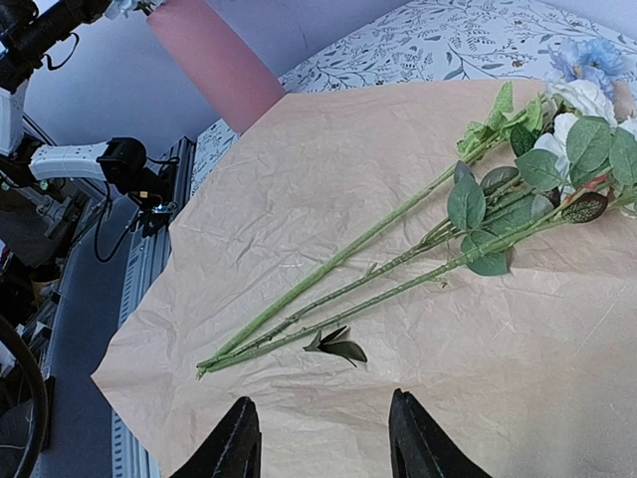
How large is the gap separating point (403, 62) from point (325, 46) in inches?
12.40

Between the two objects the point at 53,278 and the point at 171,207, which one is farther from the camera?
the point at 53,278

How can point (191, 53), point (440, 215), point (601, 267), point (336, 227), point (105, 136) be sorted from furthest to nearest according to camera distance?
point (105, 136), point (191, 53), point (336, 227), point (440, 215), point (601, 267)

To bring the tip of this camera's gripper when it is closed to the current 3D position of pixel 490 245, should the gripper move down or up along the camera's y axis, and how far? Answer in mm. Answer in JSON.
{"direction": "up", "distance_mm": 47}

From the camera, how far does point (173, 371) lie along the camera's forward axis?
1.137 ft

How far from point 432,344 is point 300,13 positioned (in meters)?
0.713

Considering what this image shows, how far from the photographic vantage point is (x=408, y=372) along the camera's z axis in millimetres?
221

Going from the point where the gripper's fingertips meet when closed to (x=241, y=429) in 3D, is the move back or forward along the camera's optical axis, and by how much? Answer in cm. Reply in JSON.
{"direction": "back", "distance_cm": 2.0}

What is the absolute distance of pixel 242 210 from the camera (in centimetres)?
40.9

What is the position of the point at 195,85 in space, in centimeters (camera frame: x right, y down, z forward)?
(-20.9, -25.5, 50.2)

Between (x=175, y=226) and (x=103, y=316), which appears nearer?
(x=175, y=226)

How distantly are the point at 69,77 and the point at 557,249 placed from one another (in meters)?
0.923

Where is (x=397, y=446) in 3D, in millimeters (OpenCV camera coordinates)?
(22, 60, 83)

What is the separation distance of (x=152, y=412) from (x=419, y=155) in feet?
1.305

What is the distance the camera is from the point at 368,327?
0.260m

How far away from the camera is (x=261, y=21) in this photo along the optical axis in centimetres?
63.0

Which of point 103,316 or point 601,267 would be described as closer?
point 601,267

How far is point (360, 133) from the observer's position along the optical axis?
39.9 centimetres

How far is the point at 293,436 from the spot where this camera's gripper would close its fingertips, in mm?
129

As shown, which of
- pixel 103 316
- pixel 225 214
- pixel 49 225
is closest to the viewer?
pixel 225 214

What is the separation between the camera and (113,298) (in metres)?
0.524

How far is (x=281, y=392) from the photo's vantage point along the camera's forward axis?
0.807ft

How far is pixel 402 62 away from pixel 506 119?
0.256 m

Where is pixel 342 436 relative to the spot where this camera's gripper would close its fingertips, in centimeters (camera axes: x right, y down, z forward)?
(1.2, 6.5, 8.3)

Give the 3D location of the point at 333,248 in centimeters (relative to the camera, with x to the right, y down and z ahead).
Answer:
(1.3, 1.0, 32.6)

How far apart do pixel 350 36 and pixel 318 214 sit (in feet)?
1.563

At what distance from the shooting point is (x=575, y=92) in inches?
8.14
